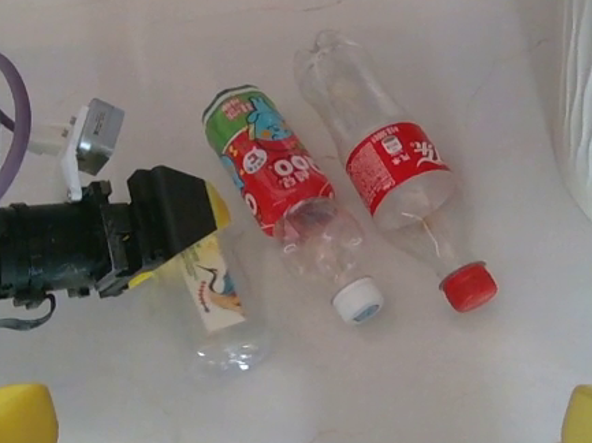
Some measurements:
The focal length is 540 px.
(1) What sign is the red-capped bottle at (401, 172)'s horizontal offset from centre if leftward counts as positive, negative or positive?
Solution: negative
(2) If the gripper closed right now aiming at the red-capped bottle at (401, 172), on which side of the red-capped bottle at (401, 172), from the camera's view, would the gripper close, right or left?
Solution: left
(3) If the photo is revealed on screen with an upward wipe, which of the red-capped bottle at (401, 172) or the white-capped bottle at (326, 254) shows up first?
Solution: the white-capped bottle
